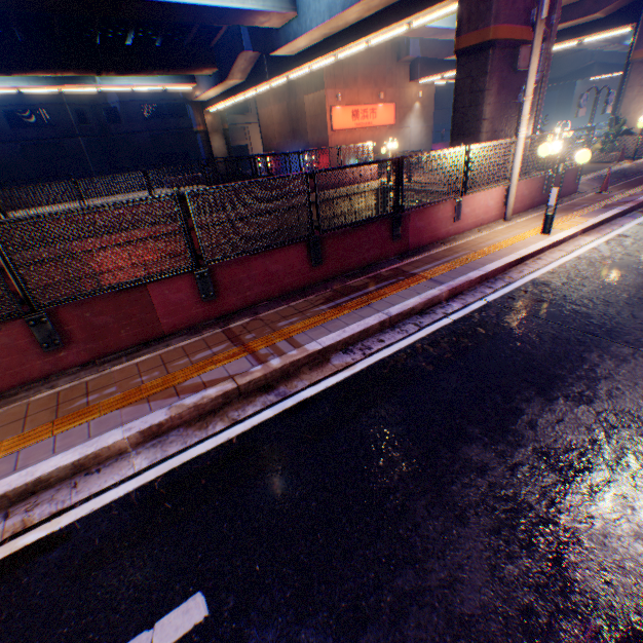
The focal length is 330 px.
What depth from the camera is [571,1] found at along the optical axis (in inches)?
682

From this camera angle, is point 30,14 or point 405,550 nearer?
point 405,550

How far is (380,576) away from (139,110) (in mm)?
49386

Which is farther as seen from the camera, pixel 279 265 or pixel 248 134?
pixel 248 134

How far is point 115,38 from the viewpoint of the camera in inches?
789

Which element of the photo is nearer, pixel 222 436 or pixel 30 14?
pixel 222 436

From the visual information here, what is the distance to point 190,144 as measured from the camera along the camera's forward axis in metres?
42.7

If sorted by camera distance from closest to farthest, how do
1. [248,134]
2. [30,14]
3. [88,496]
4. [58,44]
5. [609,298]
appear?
[88,496], [609,298], [30,14], [58,44], [248,134]

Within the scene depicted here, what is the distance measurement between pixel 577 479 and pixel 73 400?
19.4 ft

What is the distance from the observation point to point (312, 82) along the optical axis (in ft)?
83.4

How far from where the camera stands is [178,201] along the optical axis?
492 centimetres

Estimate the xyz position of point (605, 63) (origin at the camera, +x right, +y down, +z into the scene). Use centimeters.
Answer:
(3421, -3109, 3953)

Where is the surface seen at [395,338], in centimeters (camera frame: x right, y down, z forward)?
(122, 28, 535)

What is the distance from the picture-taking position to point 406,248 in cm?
831

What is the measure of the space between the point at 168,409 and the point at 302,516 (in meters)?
2.17

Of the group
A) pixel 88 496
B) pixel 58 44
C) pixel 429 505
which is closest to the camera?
pixel 429 505

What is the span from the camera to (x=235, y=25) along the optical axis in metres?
15.5

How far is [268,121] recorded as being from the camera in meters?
32.7

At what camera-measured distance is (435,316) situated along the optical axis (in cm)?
584

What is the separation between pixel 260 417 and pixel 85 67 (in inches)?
1033

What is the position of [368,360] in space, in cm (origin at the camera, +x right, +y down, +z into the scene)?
(71, 58, 493)

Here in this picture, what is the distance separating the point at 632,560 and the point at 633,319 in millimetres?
4186

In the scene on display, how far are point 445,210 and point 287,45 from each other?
14077mm
